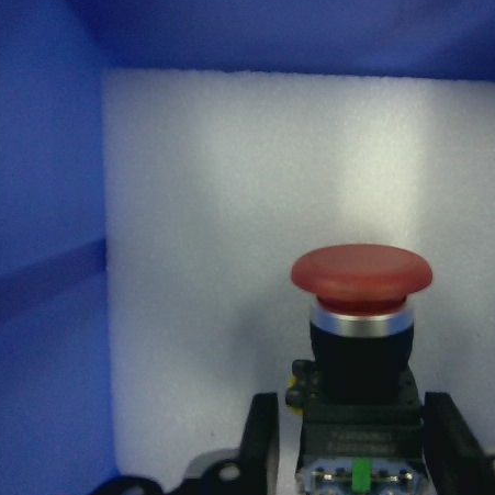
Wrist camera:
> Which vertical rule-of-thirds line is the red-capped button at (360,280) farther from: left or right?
left
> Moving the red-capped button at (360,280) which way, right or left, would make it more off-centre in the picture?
right
